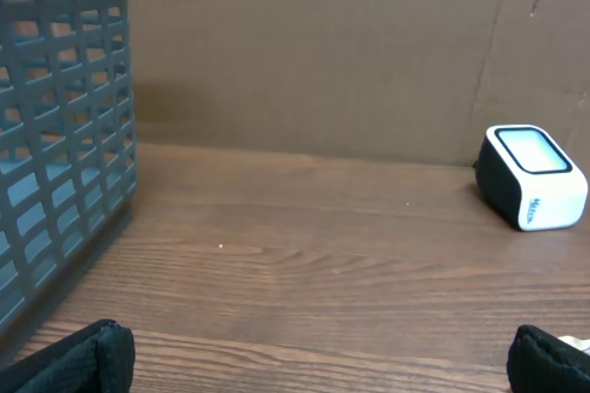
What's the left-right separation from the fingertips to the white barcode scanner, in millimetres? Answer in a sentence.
With respect to the gripper tips, the lateral displacement of the white barcode scanner is 237 mm to the right.
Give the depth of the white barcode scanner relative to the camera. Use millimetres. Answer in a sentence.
The white barcode scanner is at a depth of 433 mm.
